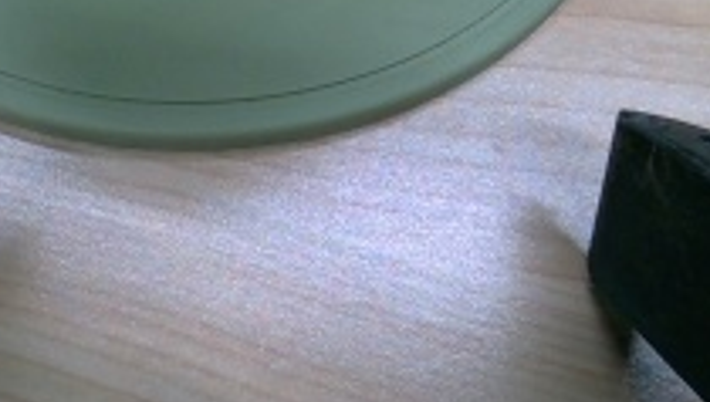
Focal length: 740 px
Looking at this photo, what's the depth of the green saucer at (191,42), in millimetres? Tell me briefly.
107 mm or so.
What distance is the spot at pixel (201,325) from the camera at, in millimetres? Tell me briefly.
I'd say 96 mm.
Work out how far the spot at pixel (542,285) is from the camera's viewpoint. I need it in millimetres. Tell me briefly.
Depth: 106 mm.
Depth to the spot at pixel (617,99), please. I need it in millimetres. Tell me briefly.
119 mm from the camera.
